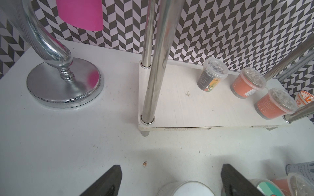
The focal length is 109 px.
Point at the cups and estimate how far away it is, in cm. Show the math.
Location: (212, 76)
Opposite edges: (202, 65), (218, 83)
Size in pixels = √((218 − 202)² + (83 − 65)²) = 24 px
True size ≈ 6.1 cm
Depth = focal length × true size / size in pixels = 109 × 6.1 / 24 = 27.7 cm
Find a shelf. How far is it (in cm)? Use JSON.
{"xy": [186, 104], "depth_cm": 28.1}
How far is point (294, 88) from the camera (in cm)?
64.0
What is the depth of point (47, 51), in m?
0.208
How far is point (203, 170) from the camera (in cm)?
27.4
